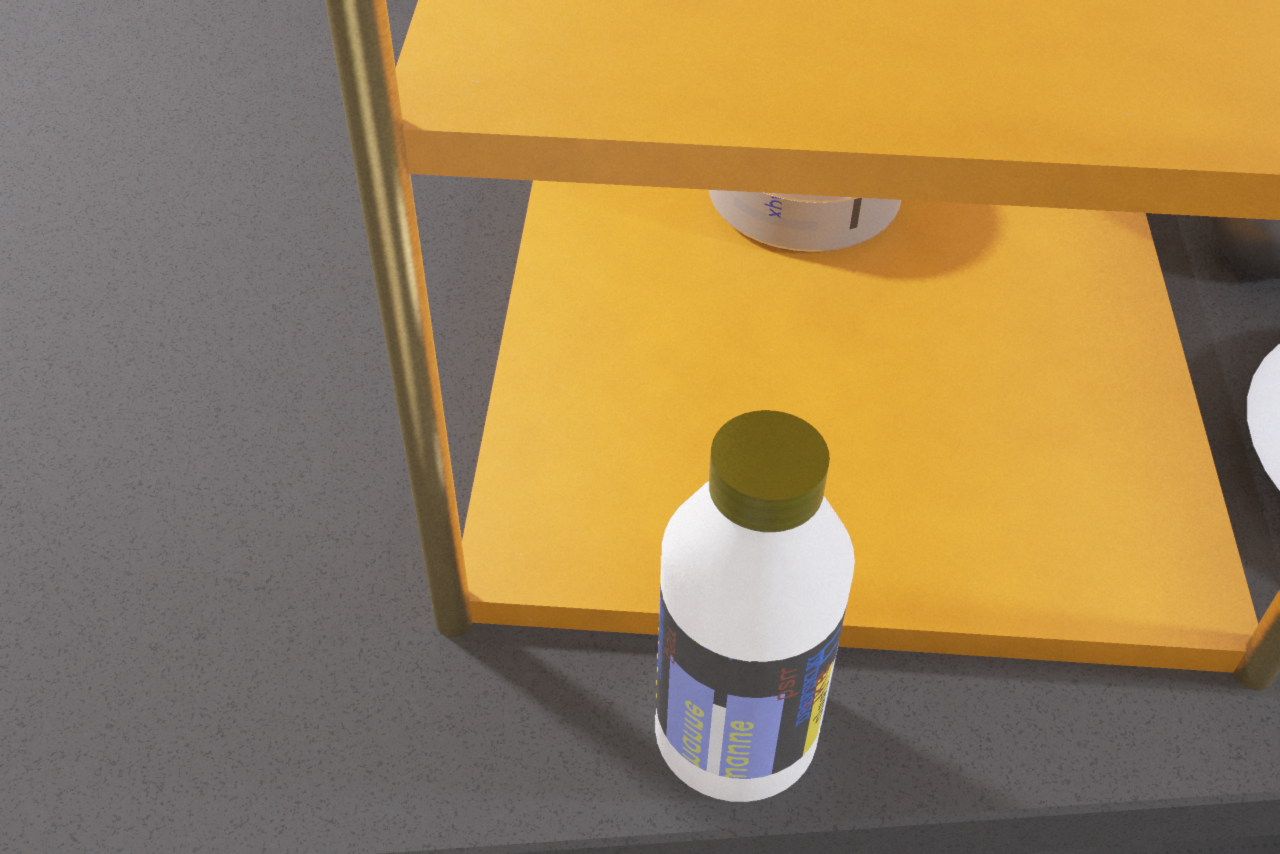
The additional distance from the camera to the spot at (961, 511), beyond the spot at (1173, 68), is 15.0 cm.
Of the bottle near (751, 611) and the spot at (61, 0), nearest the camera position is the bottle near (751, 611).
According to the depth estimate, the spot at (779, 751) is 41.0 cm from the camera.
